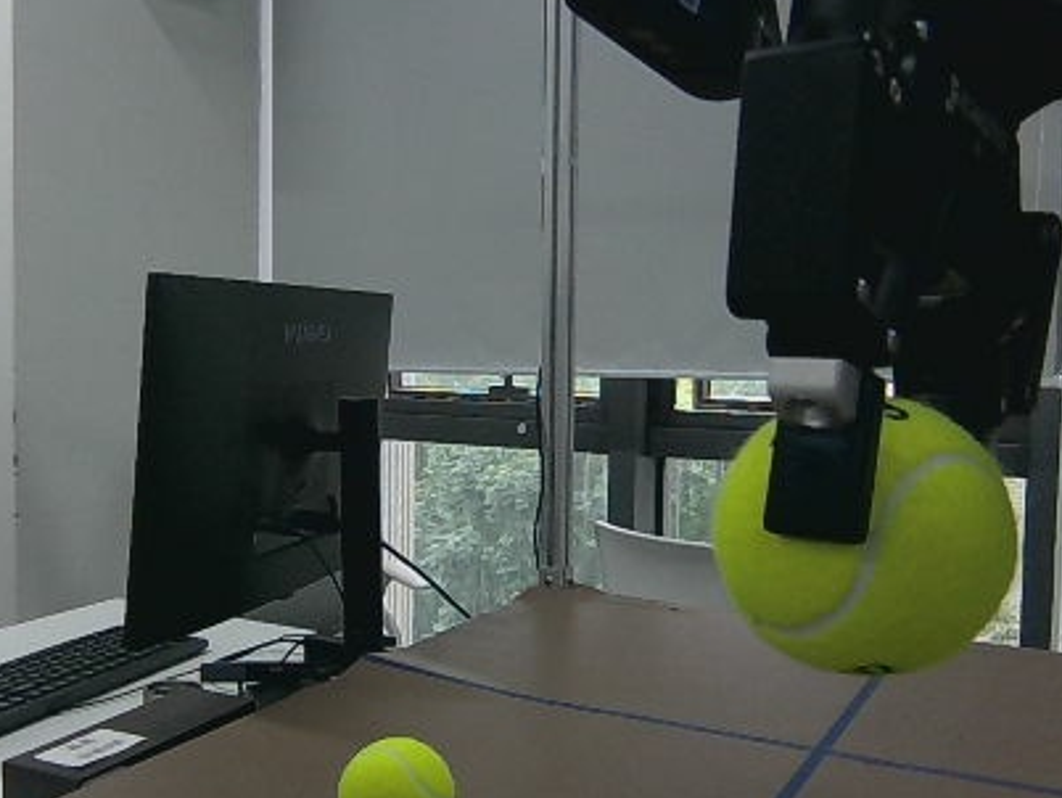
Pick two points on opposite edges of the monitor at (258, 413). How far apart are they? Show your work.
True size ≈ 32.0 cm
Endpoints: (253, 612), (262, 284)
Size in the image = √((262 − 253)² + (612 − 284)²) = 328 px
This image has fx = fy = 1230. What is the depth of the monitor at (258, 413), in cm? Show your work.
Depth = focal length × true size ÷ size in the image = 1230 × 32.0 ÷ 328 = 120.0 cm
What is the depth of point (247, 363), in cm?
115.4
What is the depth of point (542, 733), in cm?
92.9
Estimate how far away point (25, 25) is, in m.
2.36
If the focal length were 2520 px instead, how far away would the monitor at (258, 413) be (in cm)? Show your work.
Depth = focal length × true size ÷ size in the image = 2520 × 32.0 ÷ 328 = 245.9 cm
